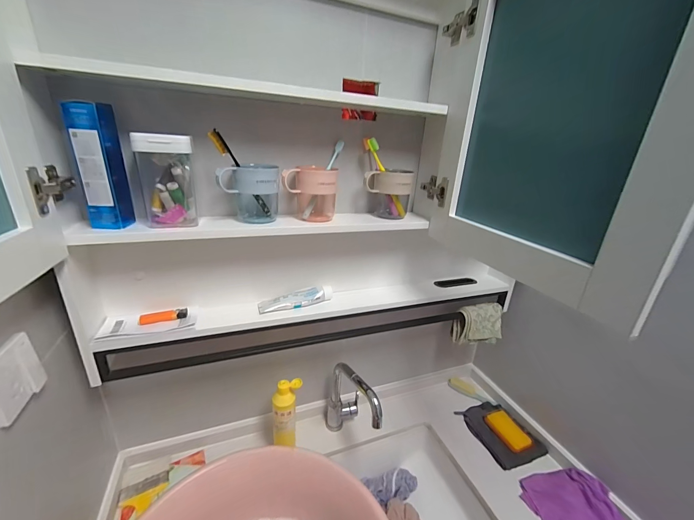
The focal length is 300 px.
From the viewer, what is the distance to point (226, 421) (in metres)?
0.821

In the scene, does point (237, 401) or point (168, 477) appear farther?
point (237, 401)

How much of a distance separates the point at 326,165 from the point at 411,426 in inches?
31.55

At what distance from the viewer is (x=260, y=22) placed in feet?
1.777

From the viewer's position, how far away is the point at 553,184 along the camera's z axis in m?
0.469

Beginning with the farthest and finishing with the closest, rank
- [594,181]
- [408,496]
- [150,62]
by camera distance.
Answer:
[408,496]
[150,62]
[594,181]

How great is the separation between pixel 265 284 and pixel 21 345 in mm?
434

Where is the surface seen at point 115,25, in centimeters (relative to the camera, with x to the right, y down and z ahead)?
(-36.6, -37.0, 47.6)

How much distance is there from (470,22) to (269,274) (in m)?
0.661

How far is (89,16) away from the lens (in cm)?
45.5

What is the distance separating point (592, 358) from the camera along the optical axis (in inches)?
25.77

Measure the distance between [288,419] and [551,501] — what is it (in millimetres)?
619

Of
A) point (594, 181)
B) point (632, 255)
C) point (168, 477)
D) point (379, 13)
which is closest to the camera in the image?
point (632, 255)

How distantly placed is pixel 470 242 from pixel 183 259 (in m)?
0.591

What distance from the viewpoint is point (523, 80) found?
0.479 metres

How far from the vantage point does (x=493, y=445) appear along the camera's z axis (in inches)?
31.59

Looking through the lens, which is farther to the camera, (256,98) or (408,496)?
(408,496)

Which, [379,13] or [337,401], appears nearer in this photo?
[379,13]

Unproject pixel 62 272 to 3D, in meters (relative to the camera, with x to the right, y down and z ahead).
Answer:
(-0.437, 0.018, 0.463)

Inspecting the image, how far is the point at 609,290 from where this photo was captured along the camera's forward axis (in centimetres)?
35.6

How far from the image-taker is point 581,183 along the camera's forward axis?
0.411 metres

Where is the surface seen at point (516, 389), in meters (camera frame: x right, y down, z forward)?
(0.495, 0.380, 0.882)

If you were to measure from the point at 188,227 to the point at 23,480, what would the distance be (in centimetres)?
40.8
